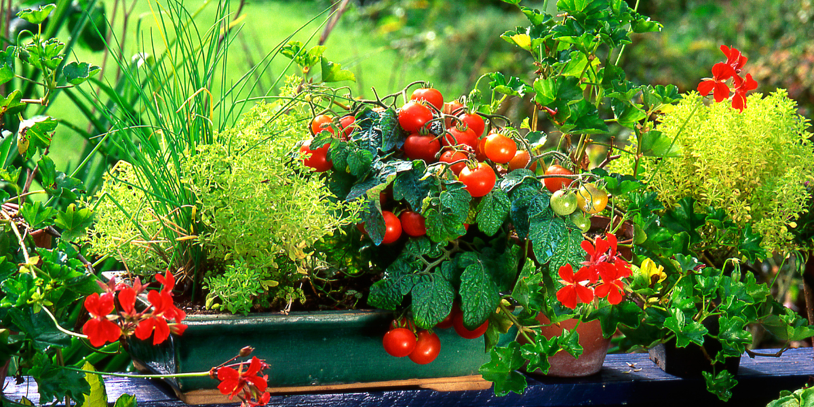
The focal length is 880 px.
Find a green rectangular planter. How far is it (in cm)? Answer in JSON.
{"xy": [304, 349], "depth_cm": 88.0}
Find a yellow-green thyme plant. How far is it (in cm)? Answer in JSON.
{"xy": [230, 211], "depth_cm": 83.4}
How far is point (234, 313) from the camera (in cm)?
84.6
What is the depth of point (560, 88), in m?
0.906
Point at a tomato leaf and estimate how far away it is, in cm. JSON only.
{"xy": [431, 300], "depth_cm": 86.0}
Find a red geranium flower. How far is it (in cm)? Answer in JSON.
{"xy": [100, 320], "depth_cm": 69.8}
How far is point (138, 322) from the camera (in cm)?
70.8
